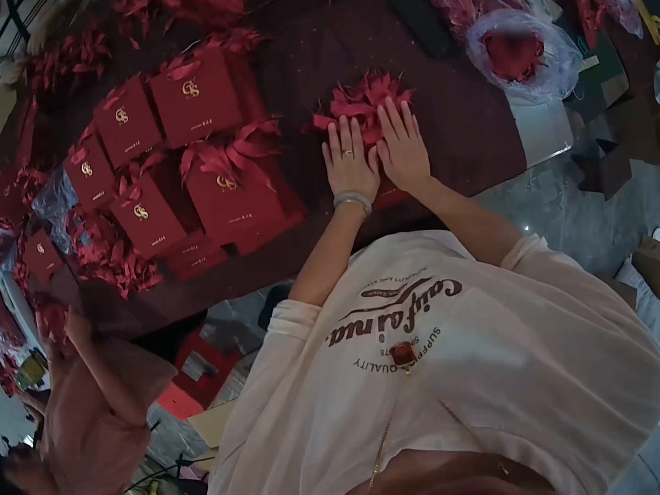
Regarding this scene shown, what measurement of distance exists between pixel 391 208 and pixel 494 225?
10.48 inches

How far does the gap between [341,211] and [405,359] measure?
0.914 ft

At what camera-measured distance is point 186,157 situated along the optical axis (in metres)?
0.385

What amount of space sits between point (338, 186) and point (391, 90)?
0.210m

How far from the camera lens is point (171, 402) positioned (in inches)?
45.59

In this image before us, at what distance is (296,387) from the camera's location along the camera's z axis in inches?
9.02

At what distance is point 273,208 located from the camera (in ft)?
1.482

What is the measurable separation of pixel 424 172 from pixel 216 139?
35.7cm

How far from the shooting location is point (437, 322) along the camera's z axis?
22.2cm

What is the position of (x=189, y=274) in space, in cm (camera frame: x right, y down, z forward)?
(-31.4, 6.3, 57.3)

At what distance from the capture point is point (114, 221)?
1.750 feet

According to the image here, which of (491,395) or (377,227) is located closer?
(491,395)

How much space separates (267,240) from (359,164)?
22.4cm

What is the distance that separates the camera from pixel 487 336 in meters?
0.182

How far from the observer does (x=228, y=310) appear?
148.7 centimetres

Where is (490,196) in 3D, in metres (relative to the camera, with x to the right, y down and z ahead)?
(0.906, -0.280, 1.375)

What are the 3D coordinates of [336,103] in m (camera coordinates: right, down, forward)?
(0.014, -0.256, 0.454)

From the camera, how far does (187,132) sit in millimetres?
401

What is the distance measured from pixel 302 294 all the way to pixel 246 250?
22.0 centimetres
